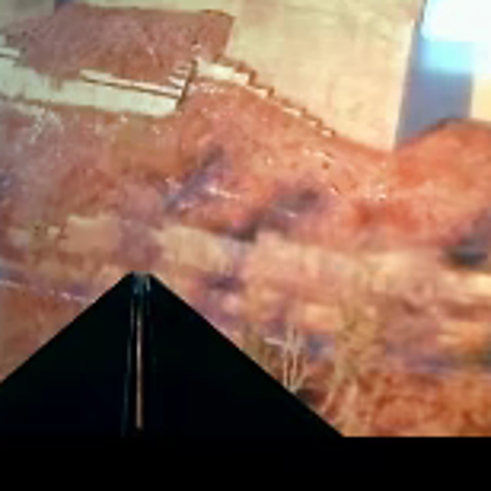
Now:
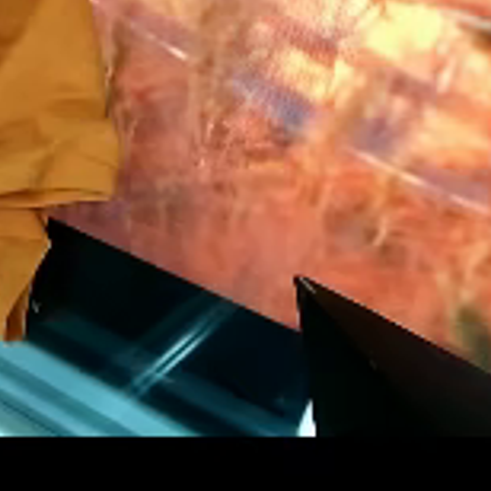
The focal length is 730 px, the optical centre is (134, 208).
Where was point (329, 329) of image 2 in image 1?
on the gripper
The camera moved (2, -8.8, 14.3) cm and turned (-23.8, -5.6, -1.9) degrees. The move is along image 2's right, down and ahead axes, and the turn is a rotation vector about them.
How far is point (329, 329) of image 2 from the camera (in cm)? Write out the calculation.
Match in image 1: it moves with the camera, so can't triangulate
Depth by eye ≈ 13.7 cm
